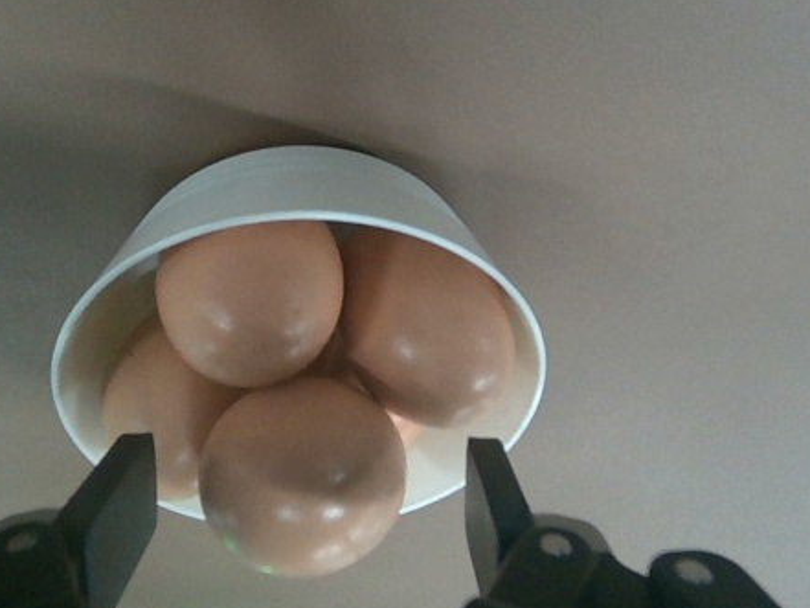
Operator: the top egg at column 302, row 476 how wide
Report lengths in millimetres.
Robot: 44 millimetres
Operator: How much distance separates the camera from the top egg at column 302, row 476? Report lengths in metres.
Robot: 0.141 metres
